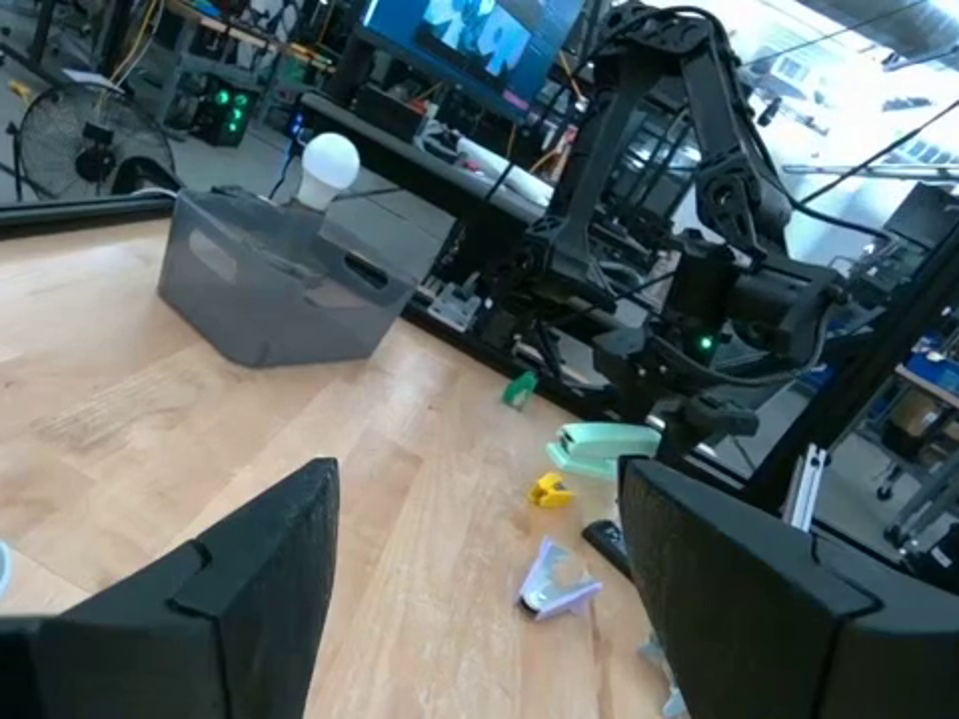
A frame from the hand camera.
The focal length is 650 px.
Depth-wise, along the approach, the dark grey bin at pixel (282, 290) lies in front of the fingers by 35 centimeters.
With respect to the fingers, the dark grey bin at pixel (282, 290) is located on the left.
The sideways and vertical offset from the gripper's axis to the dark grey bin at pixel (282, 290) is 11 centimeters left and 5 centimeters down.
